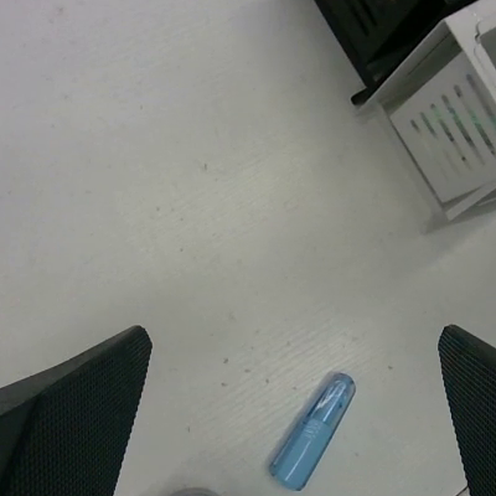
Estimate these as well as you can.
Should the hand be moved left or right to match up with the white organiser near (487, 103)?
right
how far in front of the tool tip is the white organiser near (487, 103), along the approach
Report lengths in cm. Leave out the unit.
17.1
